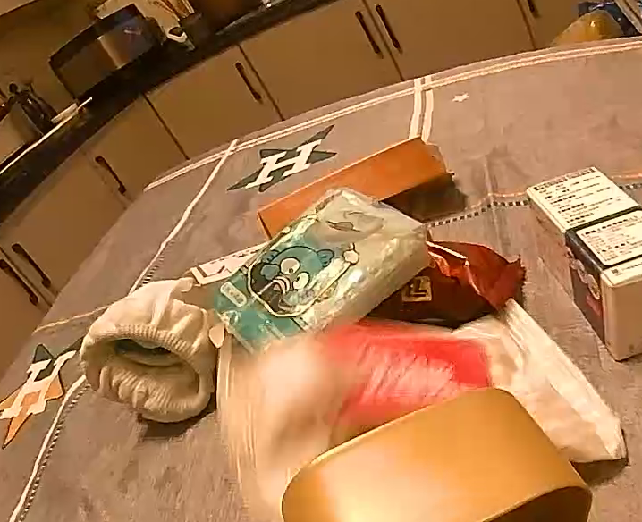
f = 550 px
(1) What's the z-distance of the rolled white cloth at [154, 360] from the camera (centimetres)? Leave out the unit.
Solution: 24.2
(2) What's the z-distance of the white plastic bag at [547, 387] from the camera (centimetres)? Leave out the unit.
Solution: 16.2
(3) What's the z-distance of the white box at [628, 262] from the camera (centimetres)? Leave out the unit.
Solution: 16.2
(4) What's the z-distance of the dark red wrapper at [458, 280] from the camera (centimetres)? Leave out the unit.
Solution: 20.3
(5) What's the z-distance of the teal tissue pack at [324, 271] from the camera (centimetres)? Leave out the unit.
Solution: 20.4
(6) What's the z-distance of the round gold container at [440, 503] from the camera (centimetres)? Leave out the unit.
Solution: 9.1
